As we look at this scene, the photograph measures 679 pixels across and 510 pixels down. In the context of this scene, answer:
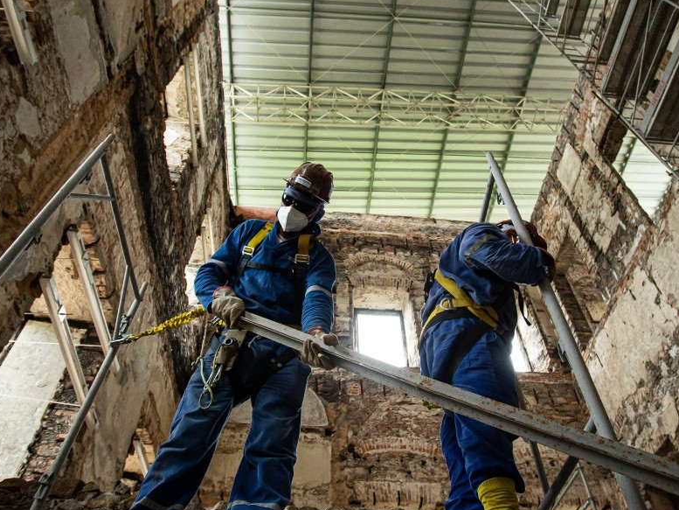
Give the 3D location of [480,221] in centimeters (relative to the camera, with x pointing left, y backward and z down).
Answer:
(-109, -438, -25)

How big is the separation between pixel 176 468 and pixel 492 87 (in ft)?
46.5

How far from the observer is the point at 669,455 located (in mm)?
5783

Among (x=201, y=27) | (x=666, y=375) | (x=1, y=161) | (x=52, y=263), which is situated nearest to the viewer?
(x=1, y=161)

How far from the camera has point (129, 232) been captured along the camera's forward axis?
18.9 ft

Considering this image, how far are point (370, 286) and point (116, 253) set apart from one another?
594cm

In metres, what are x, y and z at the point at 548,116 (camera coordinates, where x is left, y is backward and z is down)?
(-5.64, -15.37, -3.70)

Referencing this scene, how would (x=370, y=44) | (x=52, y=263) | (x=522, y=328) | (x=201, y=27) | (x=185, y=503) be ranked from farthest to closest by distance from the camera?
1. (x=370, y=44)
2. (x=522, y=328)
3. (x=201, y=27)
4. (x=52, y=263)
5. (x=185, y=503)

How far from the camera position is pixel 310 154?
1607 cm

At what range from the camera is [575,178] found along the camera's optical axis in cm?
834

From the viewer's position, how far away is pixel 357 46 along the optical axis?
550 inches

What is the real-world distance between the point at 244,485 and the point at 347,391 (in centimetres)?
574

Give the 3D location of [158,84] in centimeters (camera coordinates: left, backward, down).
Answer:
(204, -662, -192)

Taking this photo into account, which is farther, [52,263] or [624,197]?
[624,197]

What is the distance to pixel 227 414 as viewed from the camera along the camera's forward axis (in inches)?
125

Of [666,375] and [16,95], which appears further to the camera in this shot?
[666,375]

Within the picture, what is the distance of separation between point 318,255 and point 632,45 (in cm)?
500

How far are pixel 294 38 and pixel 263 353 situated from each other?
471 inches

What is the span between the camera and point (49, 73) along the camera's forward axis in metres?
4.07

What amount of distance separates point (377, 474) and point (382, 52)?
1035 centimetres

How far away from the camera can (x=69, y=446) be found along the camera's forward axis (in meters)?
3.13

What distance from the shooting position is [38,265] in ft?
13.4

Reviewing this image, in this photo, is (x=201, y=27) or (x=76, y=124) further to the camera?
(x=201, y=27)
